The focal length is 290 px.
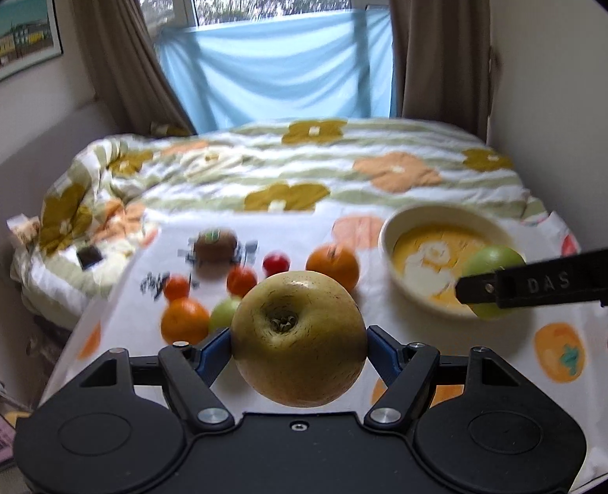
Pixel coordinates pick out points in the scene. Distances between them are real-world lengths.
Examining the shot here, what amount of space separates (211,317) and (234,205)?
0.64 m

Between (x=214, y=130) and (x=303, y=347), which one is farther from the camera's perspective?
(x=214, y=130)

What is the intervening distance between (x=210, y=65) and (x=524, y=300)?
1801 millimetres

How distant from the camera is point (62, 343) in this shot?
942 millimetres

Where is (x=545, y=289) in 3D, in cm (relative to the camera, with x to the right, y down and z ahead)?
(10.6, 1.6, 9.5)

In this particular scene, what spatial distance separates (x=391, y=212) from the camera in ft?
2.44

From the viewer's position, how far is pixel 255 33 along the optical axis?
1274 millimetres

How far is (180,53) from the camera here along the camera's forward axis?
1.33m

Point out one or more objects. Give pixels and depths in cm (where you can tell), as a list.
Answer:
- bowl (394, 232): 37.9 cm
- window (281, 72)
- large yellow-brown pear (299, 330): 11.5 cm

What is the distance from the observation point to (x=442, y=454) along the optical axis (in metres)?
0.04

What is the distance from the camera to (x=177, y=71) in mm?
1409

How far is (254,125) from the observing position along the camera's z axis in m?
1.32

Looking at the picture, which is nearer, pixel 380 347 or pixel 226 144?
pixel 380 347

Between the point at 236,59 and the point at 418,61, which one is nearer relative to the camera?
the point at 418,61

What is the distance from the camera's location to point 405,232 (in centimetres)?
39.2

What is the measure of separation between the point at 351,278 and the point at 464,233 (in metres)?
0.20

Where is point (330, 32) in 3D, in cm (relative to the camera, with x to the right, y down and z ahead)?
(14.7, -115.6, 125.7)

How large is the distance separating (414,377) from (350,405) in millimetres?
192
